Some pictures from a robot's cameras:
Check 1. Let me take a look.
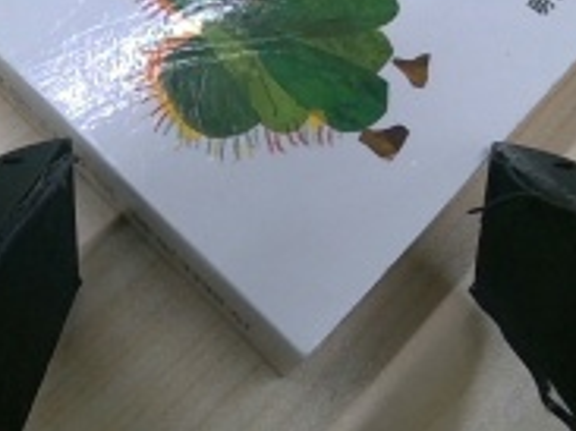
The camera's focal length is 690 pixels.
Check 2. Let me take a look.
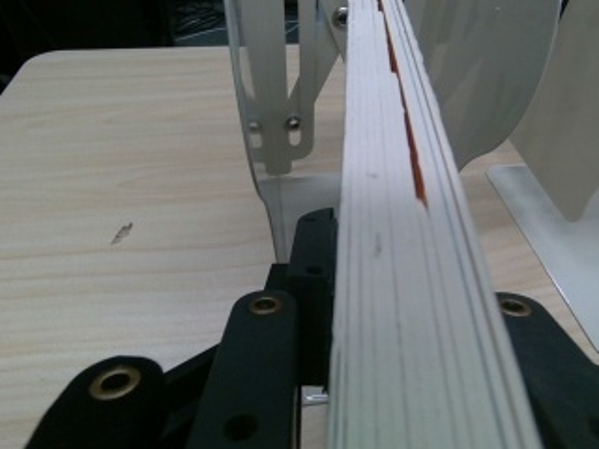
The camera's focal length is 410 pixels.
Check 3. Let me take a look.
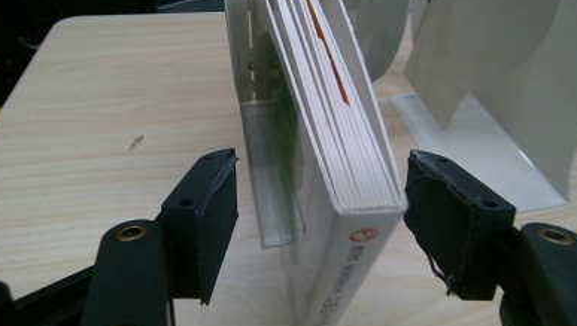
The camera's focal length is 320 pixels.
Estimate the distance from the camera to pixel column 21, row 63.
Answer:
43.7 inches.
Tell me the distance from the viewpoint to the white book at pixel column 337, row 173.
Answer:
2.9 inches.
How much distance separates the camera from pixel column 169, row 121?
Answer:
10.4 inches.
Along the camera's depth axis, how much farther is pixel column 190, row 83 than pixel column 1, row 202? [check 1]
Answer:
0.8 inches.
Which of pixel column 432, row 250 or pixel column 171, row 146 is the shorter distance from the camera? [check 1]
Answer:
Pixel column 171, row 146.
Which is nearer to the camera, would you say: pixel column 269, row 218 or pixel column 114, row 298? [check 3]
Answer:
Pixel column 114, row 298.
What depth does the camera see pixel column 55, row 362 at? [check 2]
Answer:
7.0 inches.
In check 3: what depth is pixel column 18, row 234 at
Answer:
7.7 inches.
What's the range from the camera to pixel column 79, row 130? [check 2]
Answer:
11.3 inches.
